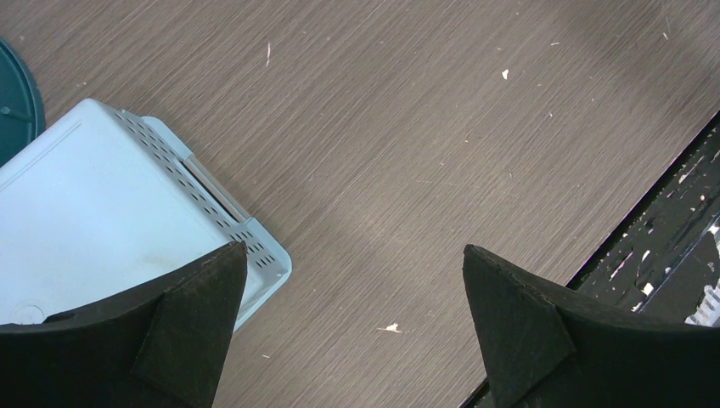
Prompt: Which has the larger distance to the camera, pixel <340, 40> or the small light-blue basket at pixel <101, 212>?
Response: pixel <340, 40>

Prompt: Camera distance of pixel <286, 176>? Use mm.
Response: 354

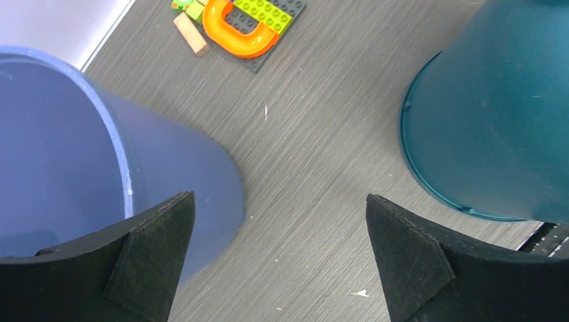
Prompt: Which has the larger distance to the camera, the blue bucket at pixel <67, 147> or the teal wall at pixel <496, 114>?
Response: blue bucket

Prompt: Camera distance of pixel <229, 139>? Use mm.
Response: 455

